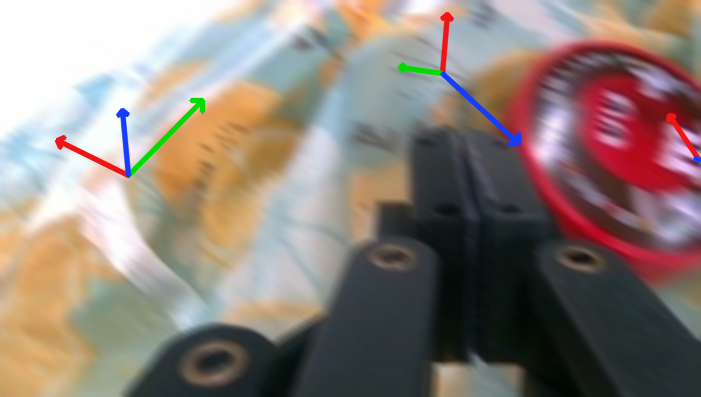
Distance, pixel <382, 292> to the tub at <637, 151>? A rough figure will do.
9 cm
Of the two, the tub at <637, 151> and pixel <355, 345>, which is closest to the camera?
pixel <355, 345>
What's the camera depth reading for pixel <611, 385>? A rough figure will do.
5 cm
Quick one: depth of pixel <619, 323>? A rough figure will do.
6 cm
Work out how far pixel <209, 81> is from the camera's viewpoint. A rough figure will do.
16 cm
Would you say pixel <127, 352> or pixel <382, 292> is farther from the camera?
pixel <127, 352>
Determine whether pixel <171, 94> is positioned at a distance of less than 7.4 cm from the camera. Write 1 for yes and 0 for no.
0
